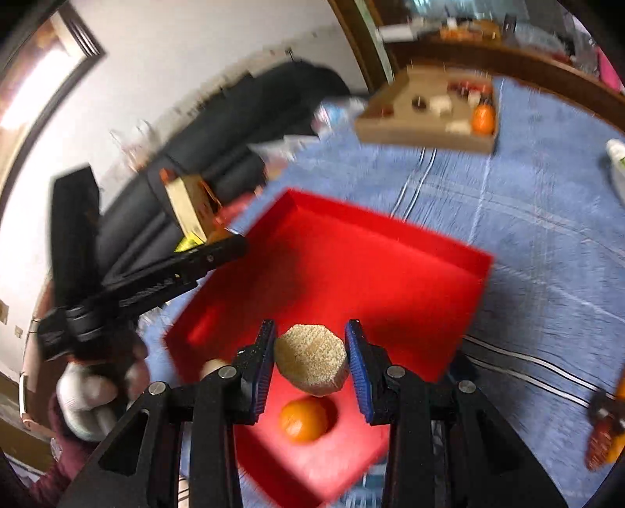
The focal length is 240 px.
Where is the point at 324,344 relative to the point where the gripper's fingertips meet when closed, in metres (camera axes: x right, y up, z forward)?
(0.004, 0.000, -0.027)

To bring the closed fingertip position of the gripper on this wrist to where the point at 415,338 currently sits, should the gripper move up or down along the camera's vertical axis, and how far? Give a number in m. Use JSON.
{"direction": "down", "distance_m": 0.020}

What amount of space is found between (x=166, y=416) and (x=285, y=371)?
56 mm

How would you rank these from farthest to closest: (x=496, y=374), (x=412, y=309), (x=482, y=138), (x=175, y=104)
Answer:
(x=175, y=104)
(x=482, y=138)
(x=412, y=309)
(x=496, y=374)

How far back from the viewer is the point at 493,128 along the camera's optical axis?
210 millimetres

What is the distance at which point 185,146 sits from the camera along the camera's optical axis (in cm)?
86.0

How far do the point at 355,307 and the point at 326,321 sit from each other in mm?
27

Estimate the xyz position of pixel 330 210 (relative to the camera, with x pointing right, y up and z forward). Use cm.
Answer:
(2.0, 5.5, 24.9)

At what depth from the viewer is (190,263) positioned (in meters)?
0.148

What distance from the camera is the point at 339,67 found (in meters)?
1.010

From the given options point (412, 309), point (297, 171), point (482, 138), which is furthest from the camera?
point (297, 171)

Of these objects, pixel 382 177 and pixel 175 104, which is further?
pixel 175 104

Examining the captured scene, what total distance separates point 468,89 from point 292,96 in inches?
34.08

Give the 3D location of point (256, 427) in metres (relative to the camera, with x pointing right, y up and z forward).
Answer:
(-0.047, -0.139, 0.164)

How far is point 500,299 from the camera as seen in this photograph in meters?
0.145

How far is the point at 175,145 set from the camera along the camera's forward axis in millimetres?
858

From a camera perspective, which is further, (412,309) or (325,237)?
(325,237)

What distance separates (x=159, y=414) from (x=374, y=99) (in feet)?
1.477

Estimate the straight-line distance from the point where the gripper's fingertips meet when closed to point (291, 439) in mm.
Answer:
87

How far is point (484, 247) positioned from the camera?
173mm

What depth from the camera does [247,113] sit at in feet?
2.915

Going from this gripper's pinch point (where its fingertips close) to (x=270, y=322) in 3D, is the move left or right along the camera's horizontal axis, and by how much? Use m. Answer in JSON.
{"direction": "left", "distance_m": 0.021}

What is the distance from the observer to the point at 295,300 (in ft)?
0.726

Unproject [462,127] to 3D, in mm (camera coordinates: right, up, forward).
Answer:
(191, 171, 224)

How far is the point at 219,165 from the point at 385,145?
83.5cm

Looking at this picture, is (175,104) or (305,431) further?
(175,104)

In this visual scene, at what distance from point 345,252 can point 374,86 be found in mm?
1326
